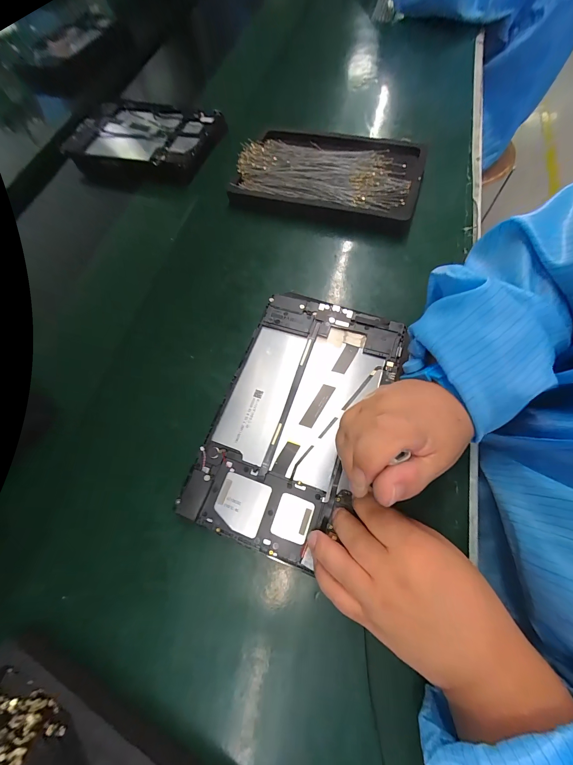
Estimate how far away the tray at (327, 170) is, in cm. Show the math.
Opposite edges: (237, 157), (419, 184)
Real size ≈ 26.1 cm
Apparent size = √((419 − 237)² + (184 − 157)²) = 184 px
Focal length ≈ 290 px
Depth = focal length × real size ÷ apparent size = 290 × 26.1 ÷ 184 = 41.1 cm
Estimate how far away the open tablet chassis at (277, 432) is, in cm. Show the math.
Opposite edges: (356, 310), (246, 547)
Real size ≈ 24.4 cm
Apparent size = √((356 − 246)² + (547 − 310)²) = 261 px
Depth = focal length × real size ÷ apparent size = 290 × 24.4 ÷ 261 = 27.1 cm
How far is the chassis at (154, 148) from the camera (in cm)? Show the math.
Opposite edges: (68, 137), (209, 154)
Real size ≈ 23.8 cm
Apparent size = √((209 − 68)² + (154 − 137)²) = 142 px
Depth = focal length × real size ÷ apparent size = 290 × 23.8 ÷ 142 = 48.6 cm
